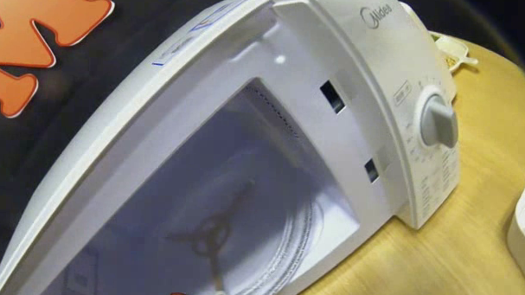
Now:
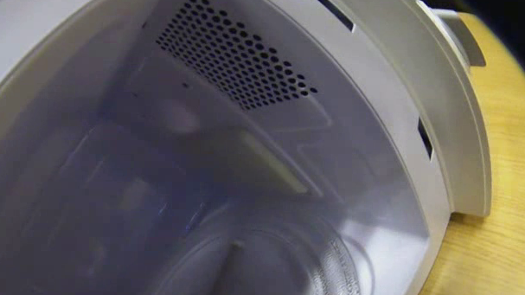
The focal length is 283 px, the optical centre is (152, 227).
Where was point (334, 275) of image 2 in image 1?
[300, 223]
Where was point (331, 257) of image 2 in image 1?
[303, 212]
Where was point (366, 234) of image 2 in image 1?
[328, 206]
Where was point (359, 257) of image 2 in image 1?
[319, 218]
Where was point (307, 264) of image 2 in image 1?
[289, 211]
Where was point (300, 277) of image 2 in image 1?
[282, 217]
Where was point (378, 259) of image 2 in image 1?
[327, 223]
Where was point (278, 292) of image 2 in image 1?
[266, 224]
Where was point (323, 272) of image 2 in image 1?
[295, 219]
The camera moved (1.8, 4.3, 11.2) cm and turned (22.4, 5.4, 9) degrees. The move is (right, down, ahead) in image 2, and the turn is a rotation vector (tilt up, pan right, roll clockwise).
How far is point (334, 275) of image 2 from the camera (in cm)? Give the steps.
Match in image 1: (300, 223)
Lens distortion: too large to triangulate
Depth ≈ 15.1 cm
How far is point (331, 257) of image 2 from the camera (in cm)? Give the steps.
Match in image 1: (303, 212)
Lens distortion: too large to triangulate
Depth ≈ 15.9 cm
